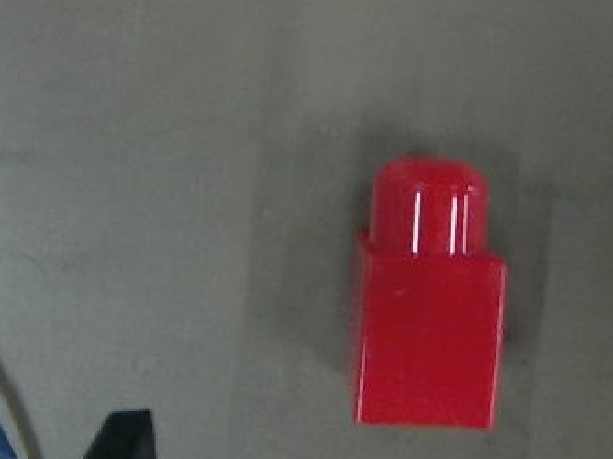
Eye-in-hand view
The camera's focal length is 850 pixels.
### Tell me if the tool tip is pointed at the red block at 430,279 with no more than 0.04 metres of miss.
Yes

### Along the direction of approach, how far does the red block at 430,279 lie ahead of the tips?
1.5 centimetres

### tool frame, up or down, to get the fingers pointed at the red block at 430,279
Up

